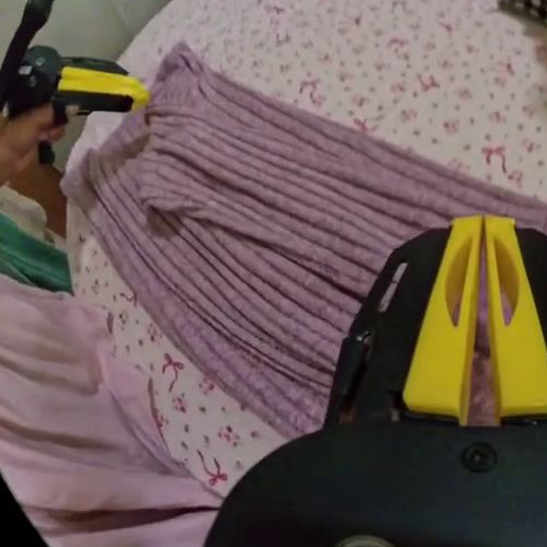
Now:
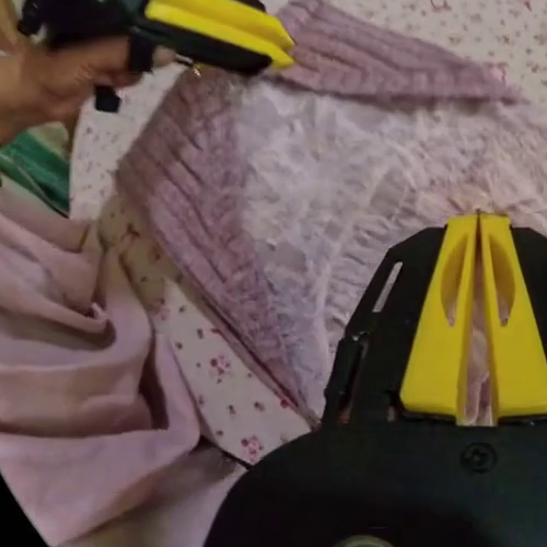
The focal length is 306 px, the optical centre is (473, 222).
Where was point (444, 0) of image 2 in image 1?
[431, 75]
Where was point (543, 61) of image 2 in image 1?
[535, 138]
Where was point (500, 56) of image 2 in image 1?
[496, 138]
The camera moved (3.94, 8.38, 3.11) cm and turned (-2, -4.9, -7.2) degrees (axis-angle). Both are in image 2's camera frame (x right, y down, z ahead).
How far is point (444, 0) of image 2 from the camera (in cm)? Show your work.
Same point in image 1: (431, 75)
Lens distortion: too large to triangulate
Estimated depth ≈ 35.3 cm
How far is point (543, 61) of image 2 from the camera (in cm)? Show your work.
Same point in image 1: (535, 138)
Lens distortion: too large to triangulate
Estimated depth ≈ 32.9 cm
